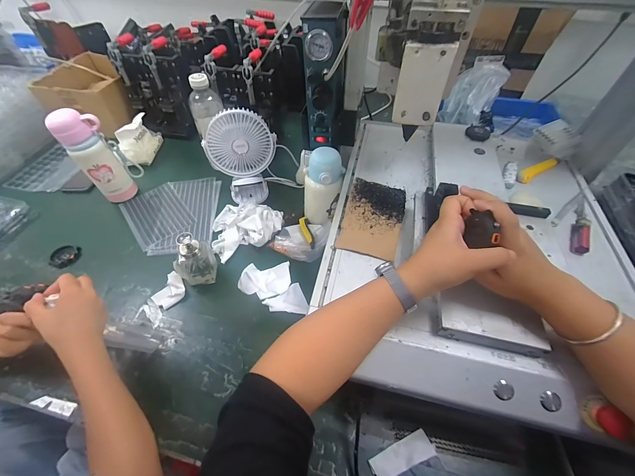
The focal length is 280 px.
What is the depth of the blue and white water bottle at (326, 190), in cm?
60.4
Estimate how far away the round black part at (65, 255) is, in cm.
60.3
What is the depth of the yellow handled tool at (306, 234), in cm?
62.2
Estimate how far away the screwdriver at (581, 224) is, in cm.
45.4
